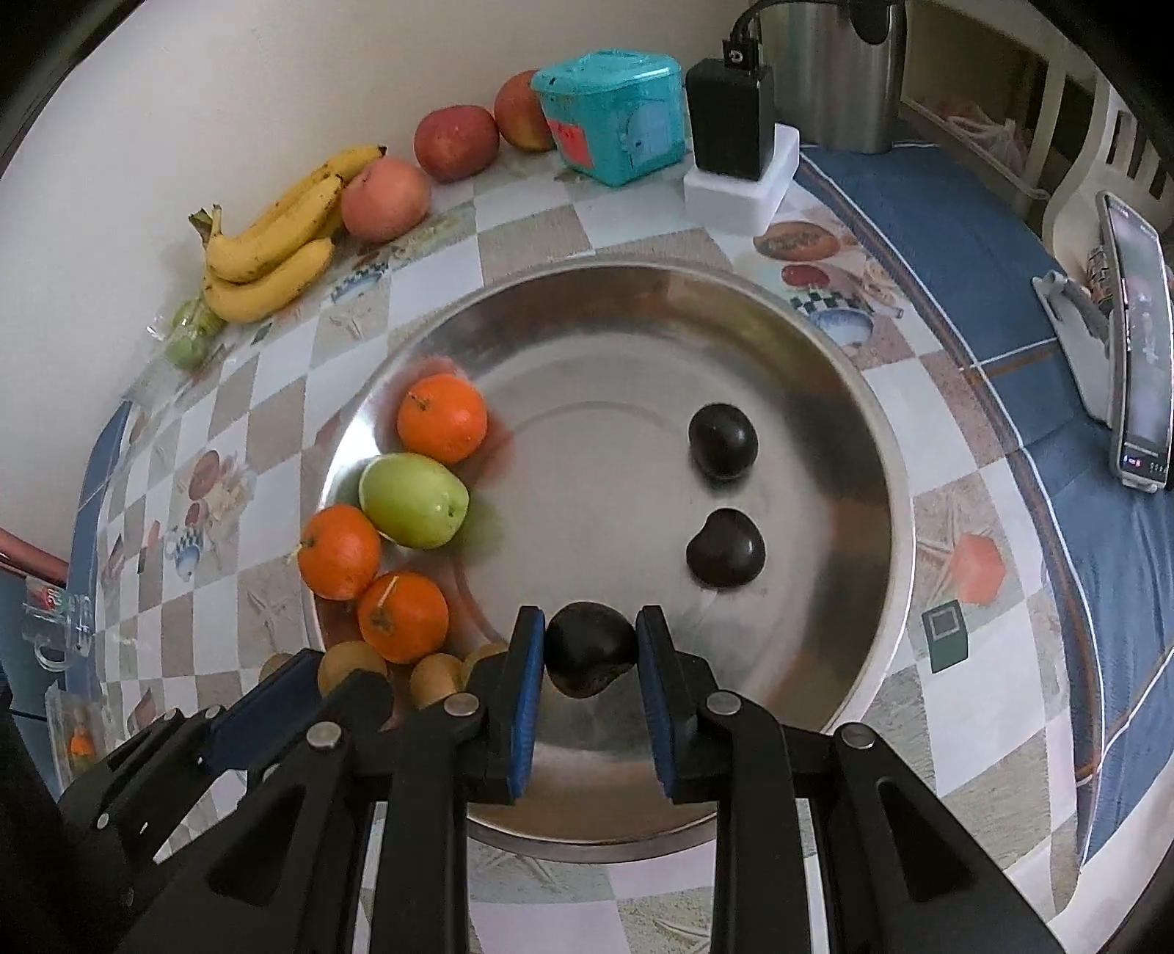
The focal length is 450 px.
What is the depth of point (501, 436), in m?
0.202
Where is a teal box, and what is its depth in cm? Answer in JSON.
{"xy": [633, 137], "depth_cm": 21.3}
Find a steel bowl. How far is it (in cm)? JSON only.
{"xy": [593, 362], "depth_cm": 20.1}
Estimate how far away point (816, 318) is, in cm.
18.4
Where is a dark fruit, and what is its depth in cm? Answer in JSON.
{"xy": [727, 551], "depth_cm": 14.4}
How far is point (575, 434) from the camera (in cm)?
19.3
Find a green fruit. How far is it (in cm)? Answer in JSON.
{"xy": [409, 494], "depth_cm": 16.3}
